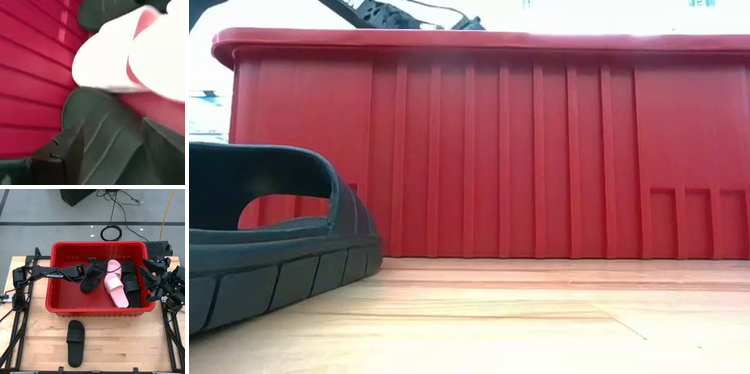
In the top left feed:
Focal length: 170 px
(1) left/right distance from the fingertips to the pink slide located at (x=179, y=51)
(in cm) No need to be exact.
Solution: Approximately 6 cm right.
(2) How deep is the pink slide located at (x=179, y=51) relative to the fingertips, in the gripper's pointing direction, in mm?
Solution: 49 mm forward.
